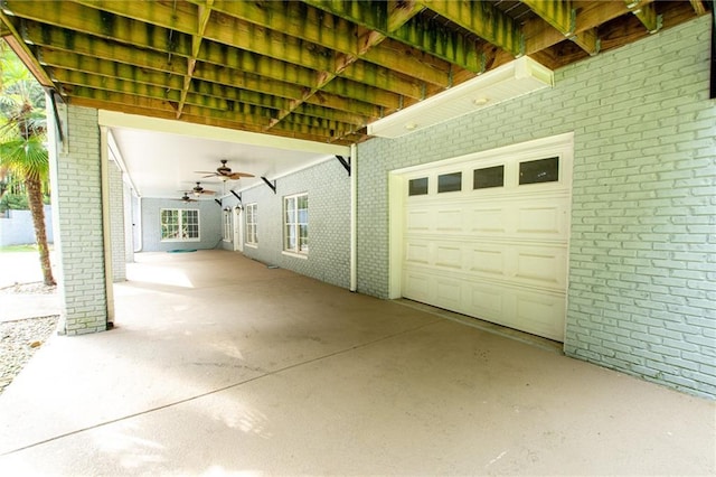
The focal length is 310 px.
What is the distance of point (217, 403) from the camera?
224 cm

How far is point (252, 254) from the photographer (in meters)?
11.5

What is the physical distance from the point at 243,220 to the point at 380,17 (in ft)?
36.9

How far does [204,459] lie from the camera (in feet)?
5.55

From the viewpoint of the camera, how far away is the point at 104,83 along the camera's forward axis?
3.24 metres

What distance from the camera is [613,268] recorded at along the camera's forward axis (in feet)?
8.64

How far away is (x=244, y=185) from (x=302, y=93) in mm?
8199

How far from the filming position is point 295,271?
816cm

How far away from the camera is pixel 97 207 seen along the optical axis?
3717 millimetres

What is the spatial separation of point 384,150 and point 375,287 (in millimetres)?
2317

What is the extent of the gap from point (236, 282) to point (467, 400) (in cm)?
573

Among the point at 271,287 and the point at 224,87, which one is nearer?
the point at 224,87

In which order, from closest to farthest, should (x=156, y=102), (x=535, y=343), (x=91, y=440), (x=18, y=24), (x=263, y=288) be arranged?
(x=91, y=440), (x=18, y=24), (x=535, y=343), (x=156, y=102), (x=263, y=288)

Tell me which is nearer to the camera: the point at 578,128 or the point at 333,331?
the point at 578,128

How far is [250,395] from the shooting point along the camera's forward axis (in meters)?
2.33

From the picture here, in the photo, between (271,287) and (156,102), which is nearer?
(156,102)

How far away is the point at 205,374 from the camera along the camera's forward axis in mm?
2686

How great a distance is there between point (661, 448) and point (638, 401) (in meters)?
0.52

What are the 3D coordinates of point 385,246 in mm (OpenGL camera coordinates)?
(454, -139, -5188)

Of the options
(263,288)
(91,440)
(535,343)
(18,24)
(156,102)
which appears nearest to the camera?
(91,440)

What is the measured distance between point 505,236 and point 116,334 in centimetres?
471

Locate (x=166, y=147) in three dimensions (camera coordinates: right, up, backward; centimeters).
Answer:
(-349, 166, -570)

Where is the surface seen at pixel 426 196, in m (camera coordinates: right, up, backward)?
(1.06, 0.64, -4.81)
